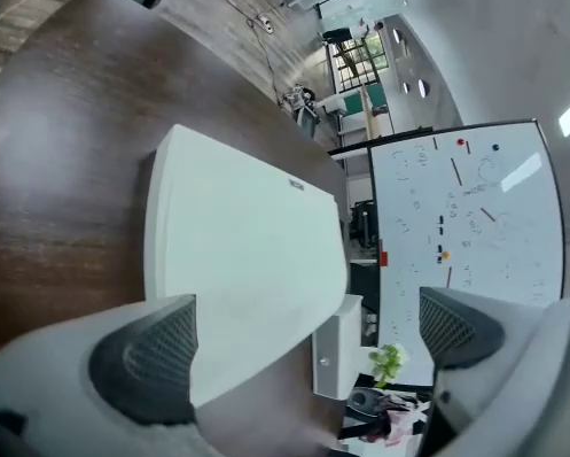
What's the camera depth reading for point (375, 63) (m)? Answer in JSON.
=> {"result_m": 2.79}
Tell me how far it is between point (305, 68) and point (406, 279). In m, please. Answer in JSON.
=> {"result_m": 2.97}
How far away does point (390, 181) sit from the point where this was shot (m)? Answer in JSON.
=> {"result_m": 0.68}
